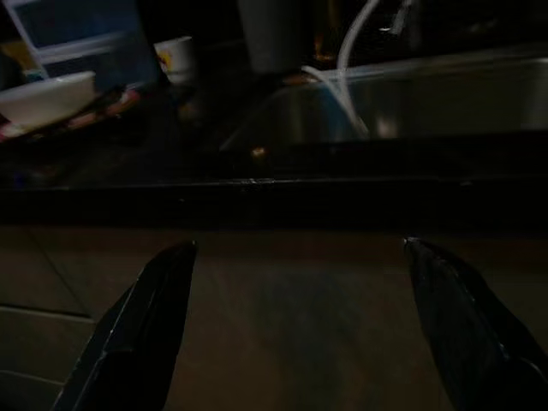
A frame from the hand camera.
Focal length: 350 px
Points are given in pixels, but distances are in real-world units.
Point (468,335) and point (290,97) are six hundred twenty-six millimetres apart.
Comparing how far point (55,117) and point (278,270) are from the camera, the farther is point (55,117).
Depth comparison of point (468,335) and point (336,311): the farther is point (336,311).
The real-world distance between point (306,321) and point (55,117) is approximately four hundred sixty-four millimetres.
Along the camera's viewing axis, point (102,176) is three hundred twenty-six millimetres out.
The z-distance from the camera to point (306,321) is three hundred sixty-five millimetres.
